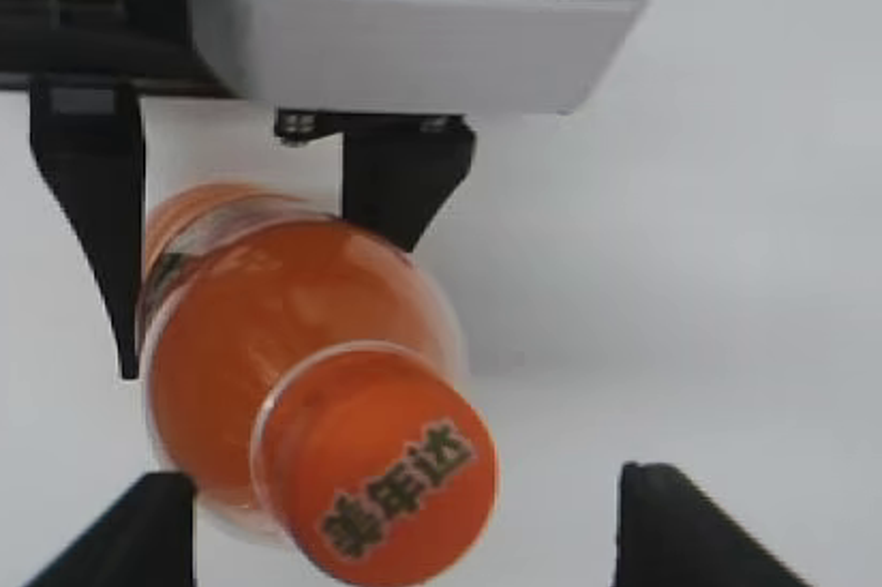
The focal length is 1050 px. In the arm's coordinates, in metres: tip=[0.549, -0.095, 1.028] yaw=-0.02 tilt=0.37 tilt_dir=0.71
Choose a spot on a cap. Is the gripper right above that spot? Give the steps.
Cap: at (382, 480)
Where the gripper would land: (373, 502)
Gap right in the image ≈ 0.001 m
Gap up in the image ≈ 0.002 m
Image right, in the arm's axes = (cos(yaw), sin(yaw)) = (cos(-0.02), sin(-0.02)) = (1.000, -0.020)
Image up, in the arm's axes = (-sin(yaw), cos(yaw)) = (0.020, 1.000)
Move = gap right × image right + gap up × image up = 0.001 × (1.000, -0.020) + 0.002 × (0.020, 1.000) = (0.001, 0.002) m
Target = tip + move = (0.549, -0.095) + (0.001, 0.002) = (0.550, -0.093) m
Distance to move = √(0.001² + 0.002²) = 0.002 m
Lined up (within 0.02 m)? 0.002 < 0.02, so yes
